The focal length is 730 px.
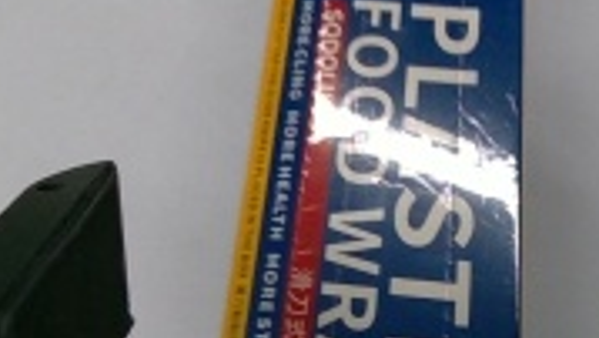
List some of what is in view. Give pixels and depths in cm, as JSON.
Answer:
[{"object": "plastic wrap box", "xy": [393, 169], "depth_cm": 13.5}]

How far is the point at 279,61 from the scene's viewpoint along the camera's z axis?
14.7 cm

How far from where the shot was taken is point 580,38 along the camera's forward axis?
0.203 meters

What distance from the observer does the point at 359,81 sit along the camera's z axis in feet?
0.467

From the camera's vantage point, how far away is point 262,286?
0.130 meters

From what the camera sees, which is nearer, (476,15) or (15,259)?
(15,259)

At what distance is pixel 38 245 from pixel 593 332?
0.144 m

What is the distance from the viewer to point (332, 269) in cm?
13.0

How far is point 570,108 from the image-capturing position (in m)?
0.195

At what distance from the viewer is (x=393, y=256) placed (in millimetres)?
130

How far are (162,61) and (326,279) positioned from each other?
0.109 metres

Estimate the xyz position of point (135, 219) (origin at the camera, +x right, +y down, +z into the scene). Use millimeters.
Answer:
(-44, 13, 199)

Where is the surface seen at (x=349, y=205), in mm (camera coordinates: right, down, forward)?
(9, 7, 134)

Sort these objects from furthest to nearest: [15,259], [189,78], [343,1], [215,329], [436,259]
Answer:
[189,78] > [215,329] > [343,1] > [436,259] > [15,259]

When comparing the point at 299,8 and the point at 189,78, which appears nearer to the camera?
the point at 299,8

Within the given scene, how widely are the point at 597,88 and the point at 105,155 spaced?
0.452 feet

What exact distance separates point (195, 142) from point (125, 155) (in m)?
0.020

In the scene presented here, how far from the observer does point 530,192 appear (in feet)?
0.619
